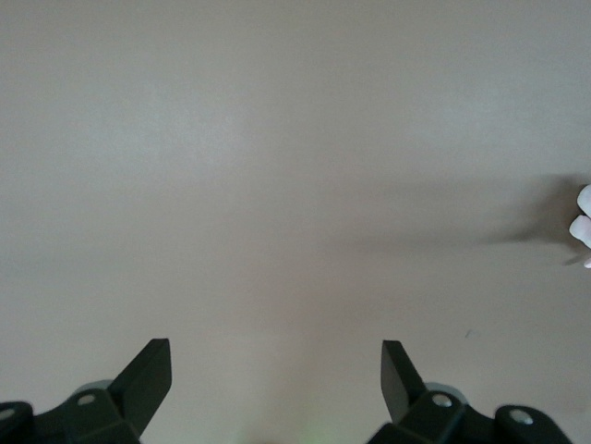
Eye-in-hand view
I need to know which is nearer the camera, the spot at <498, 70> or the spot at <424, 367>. I'd say the spot at <498, 70>.
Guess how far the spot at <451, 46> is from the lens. Close to 56.3 cm.
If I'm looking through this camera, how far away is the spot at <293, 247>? Close to 62.8 cm.
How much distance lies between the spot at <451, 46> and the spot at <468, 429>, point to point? ~60.7 cm
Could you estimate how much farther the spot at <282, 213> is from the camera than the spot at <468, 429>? Just about 51.6 cm.
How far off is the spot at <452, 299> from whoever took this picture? Somewhere near 64.6 cm.
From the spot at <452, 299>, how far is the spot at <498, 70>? I'd say 39.2 cm.
